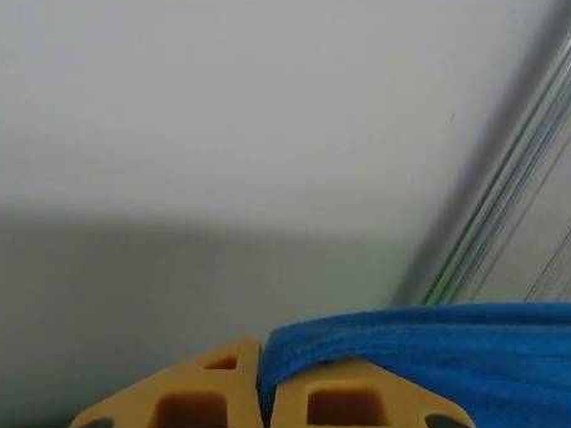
<question>Which of point (46,11) and point (19,254) is the camera farther from?
[A] point (19,254) [B] point (46,11)</question>
<answer>[A] point (19,254)</answer>
<question>For this image, determine the depth of point (460,260).
[A] 181.9cm [B] 45.2cm [C] 364.7cm [D] 90.7cm</question>
<answer>[D] 90.7cm</answer>
<question>Depth of point (422,268) from the viewer?
[A] 52.7cm [B] 97.9cm [C] 181.8cm</question>
<answer>[B] 97.9cm</answer>
<question>which of point (318,343) and point (397,257) does the camera see from farther away
[A] point (318,343) [B] point (397,257)</question>
<answer>[B] point (397,257)</answer>
<question>Depth to point (137,396), please.
[A] 4.4cm [B] 11.4cm [C] 7.1cm</question>
<answer>[C] 7.1cm</answer>
<question>distance point (422,268) and point (46,11)
[A] 45.4cm [B] 79.1cm</question>
<answer>[B] 79.1cm</answer>
